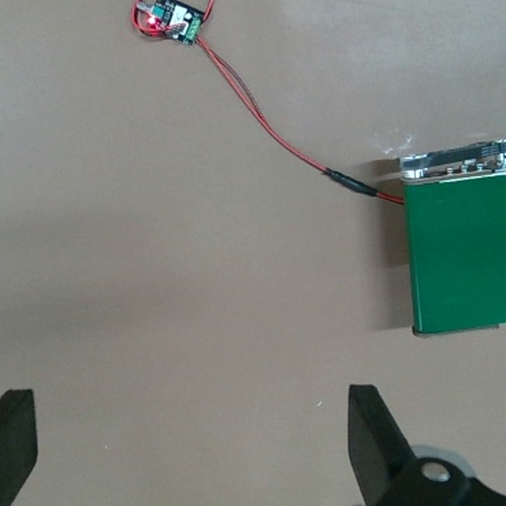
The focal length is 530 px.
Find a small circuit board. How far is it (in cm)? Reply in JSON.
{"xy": [174, 14], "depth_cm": 52.1}
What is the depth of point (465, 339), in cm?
59.3
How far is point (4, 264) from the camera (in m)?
0.570
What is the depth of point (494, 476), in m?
0.623
